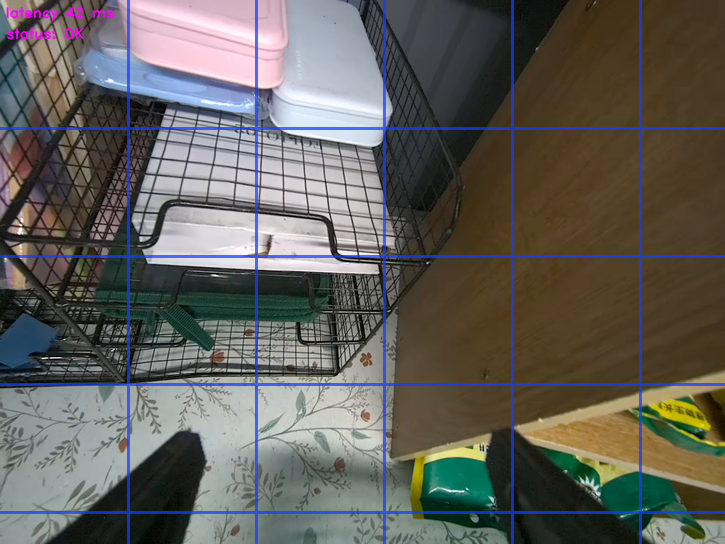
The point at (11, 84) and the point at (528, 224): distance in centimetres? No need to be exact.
31 cm
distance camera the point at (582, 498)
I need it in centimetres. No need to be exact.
7 cm
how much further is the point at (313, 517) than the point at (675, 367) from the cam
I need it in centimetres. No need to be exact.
16 cm
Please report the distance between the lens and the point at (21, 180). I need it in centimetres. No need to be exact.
17 cm
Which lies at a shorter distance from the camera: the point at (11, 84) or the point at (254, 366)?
the point at (11, 84)
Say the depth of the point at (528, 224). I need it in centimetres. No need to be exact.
21 cm
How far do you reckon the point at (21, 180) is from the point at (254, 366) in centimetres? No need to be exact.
24 cm
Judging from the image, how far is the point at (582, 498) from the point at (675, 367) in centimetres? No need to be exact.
9 cm
